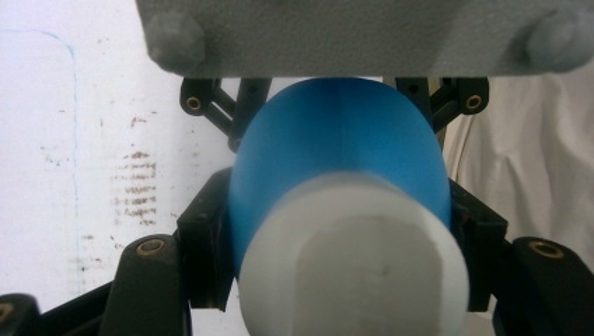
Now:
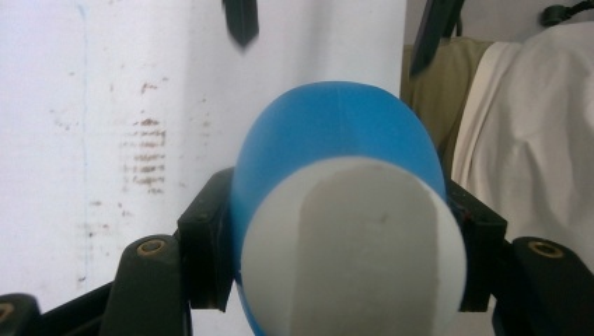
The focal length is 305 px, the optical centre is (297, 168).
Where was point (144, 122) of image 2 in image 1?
[135, 155]
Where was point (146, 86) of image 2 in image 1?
[135, 120]
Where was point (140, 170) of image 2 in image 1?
[132, 202]
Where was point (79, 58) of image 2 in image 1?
[68, 95]
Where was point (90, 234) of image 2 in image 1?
[82, 268]
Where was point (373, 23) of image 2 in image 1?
hidden
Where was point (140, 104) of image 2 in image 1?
[130, 137]
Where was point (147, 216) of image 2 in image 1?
hidden
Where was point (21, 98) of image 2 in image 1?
[12, 137]
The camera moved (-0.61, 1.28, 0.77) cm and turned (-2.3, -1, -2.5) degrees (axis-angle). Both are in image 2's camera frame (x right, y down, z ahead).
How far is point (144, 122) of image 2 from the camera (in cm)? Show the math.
Same point in image 1: (135, 155)
Lens distortion: small
With the camera's turn undone = (135, 155) rotated by (2.3, 1, 2.5) degrees = (142, 136)
Shift in y = 136 - 122 = 14 px
Pixels from centre = 136 - 168 = -32 px
Depth = (focal length * move down - pixels from centre * move ahead) / shift = (305 * 1.28 - (-32) * 0.77) / 14 = (390.4 - (-24.64)) / 14 = 415.04 / 14 = 29.6 cm
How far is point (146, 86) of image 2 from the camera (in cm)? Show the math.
Same point in image 1: (135, 120)
Lens distortion: small
With the camera's turn undone = (135, 120) rotated by (2.3, 1, 2.5) degrees = (143, 101)
Shift in y = 101 - 86 = 15 px
Pixels from centre = 101 - 168 = -67 px
Depth = (focal length * move down - pixels from centre * move ahead) / shift = (305 * 1.28 - (-67) * 0.77) / 15 = (390.4 - (-51.59)) / 15 = 441.99 / 15 = 29.5 cm
